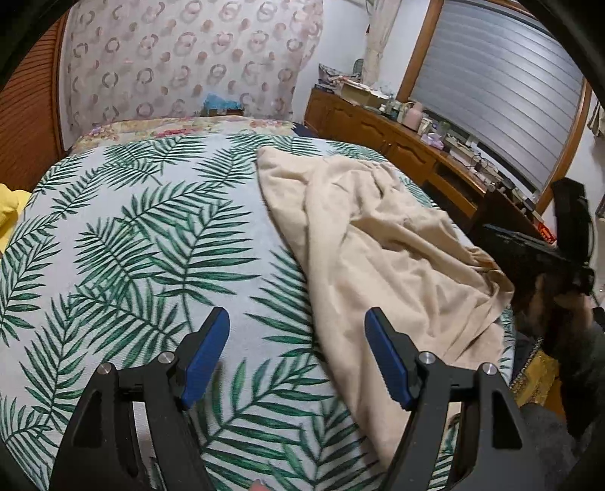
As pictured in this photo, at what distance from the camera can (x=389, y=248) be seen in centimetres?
21.3

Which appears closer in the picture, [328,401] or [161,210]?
[328,401]

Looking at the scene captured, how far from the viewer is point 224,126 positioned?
1.103 metres

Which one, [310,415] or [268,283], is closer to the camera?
[310,415]

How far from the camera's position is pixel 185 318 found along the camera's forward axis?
0.455 ft

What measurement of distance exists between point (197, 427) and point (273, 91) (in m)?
2.260

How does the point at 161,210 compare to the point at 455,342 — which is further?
the point at 161,210

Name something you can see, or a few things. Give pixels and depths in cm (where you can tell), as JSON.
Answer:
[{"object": "cluttered wooden sideboard", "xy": [378, 128], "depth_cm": 140.1}, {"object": "shuttered window", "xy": [499, 87]}]

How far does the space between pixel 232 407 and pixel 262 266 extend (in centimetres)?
10.9

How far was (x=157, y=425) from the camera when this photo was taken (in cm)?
4.2

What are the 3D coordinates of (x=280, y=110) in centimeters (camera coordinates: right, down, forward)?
(-15.4, -135.1, 188.9)

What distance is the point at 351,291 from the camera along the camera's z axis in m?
0.163

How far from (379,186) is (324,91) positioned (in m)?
2.040

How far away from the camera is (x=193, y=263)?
0.553 ft

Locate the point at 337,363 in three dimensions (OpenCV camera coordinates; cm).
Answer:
(2.6, 6.9, 13.5)

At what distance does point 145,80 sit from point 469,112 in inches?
97.52

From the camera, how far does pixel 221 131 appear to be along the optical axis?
1041 millimetres

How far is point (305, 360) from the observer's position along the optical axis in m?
0.144
